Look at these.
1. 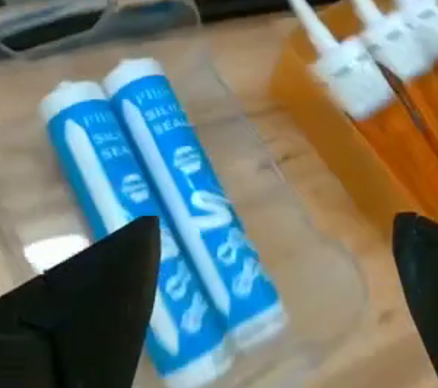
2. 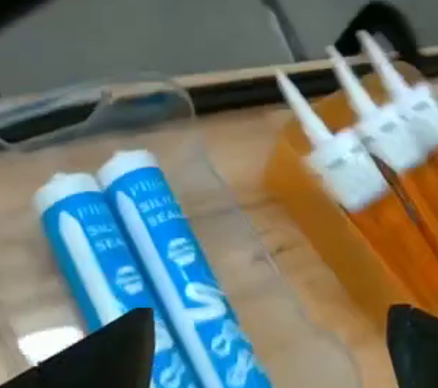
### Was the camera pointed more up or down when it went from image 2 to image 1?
down

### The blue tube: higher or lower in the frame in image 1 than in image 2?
higher

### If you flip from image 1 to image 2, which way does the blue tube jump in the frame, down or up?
down

